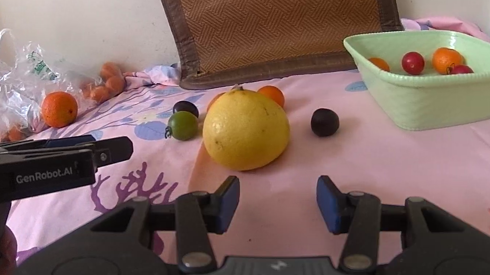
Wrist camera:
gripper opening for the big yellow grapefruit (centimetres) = 6.3
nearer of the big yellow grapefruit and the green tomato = big yellow grapefruit
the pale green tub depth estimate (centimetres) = 18.1
